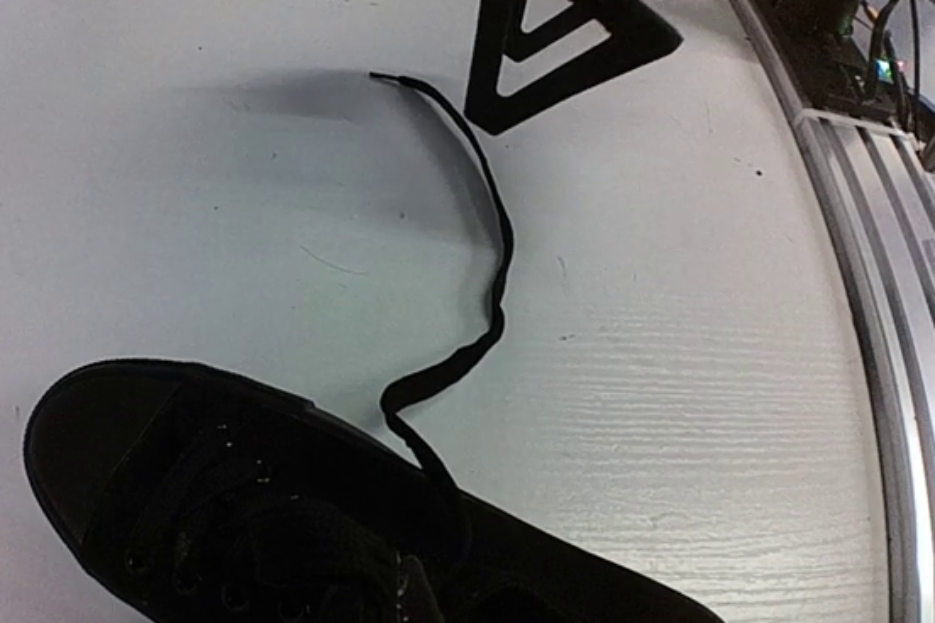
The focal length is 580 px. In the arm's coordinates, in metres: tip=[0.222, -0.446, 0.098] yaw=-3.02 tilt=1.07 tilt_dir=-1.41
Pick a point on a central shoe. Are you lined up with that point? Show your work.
Central shoe: pixel (239, 513)
Going straight down, the gripper lands at: (408, 606)
Error right in the image ≈ -0.044 m
Error up in the image ≈ 0.021 m
Image right, in the arm's axes = (cos(yaw), sin(yaw)) = (cos(-3.02), sin(-3.02)) = (-0.993, -0.121)
Image up, in the arm's axes = (-sin(yaw), cos(yaw)) = (0.121, -0.993)
Move = error right × image right + error up × image up = -0.044 × (-0.993, -0.121) + 0.021 × (0.121, -0.993) = (0.046, -0.016) m
New position = tip + move = (0.222, -0.446) + (0.046, -0.016) = (0.268, -0.462) m
Distance to move = √(0.046² + (-0.016)²) = 0.049 m
Lined up (within 0.02 m)? 0.049 ≥ 0.02, so no
